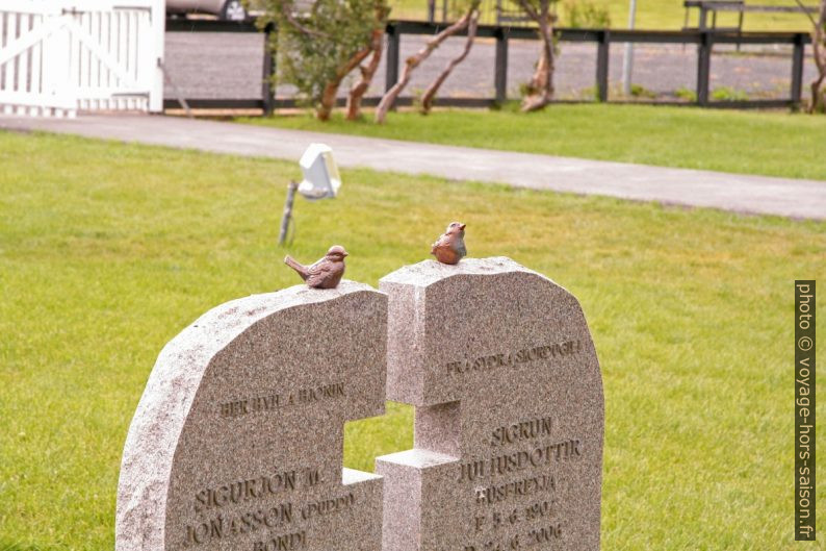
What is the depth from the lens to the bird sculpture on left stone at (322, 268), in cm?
409.4
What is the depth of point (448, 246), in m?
4.457
